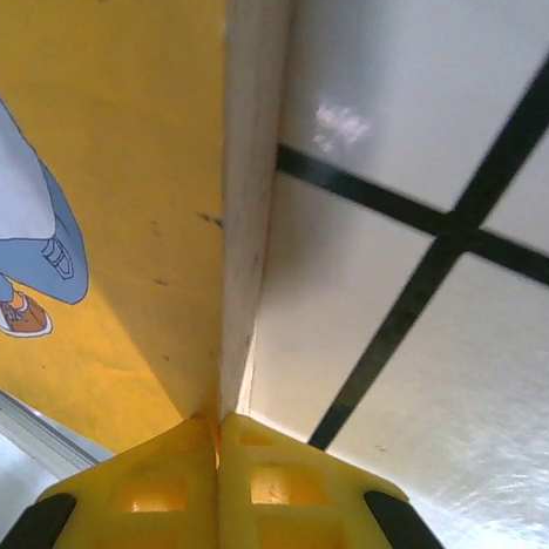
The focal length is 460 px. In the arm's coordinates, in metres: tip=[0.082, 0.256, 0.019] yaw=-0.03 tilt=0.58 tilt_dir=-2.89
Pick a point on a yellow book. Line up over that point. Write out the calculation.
Yellow book: pixel (66, 162)
Where the gripper would land: (248, 396)
Error right in the picture ≈ -0.022 m
Error up in the picture ≈ 0.056 m
Picture right, in the arm's axes = (cos(yaw), sin(yaw)) = (cos(-0.03), sin(-0.03)) = (1.000, -0.030)
Picture up, in the arm's axes = (-sin(yaw), cos(yaw)) = (0.030, 1.000)
Move = error right × picture right + error up × picture up = -0.022 × (1.000, -0.030) + 0.056 × (0.030, 1.000) = (-0.020, 0.057) m
Goal = tip + move = (0.082, 0.256) + (-0.020, 0.057) = (0.062, 0.313) m
Distance to move = √((-0.020)² + 0.057²) = 0.060 m
Already lined up (within 0.02 m)? 0.060 ≥ 0.02, so no
